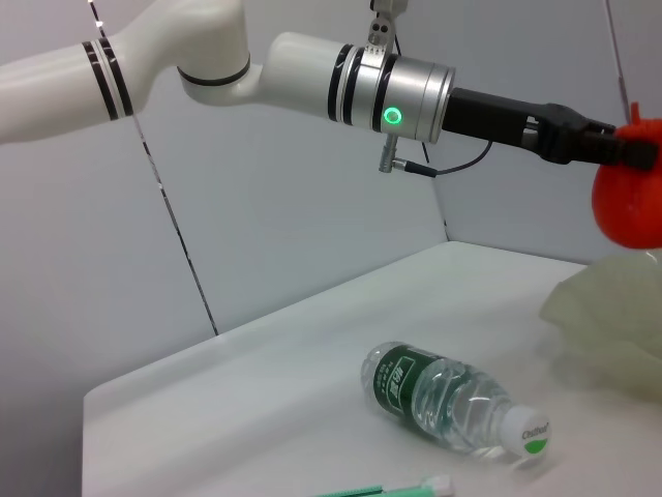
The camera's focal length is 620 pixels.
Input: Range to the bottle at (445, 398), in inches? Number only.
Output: 18.3
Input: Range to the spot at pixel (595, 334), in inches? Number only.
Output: 21.4
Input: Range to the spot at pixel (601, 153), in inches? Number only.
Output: 17.0
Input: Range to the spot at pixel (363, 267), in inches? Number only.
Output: 40.0
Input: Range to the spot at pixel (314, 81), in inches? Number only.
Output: 17.9
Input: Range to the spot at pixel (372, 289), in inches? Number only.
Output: 36.4
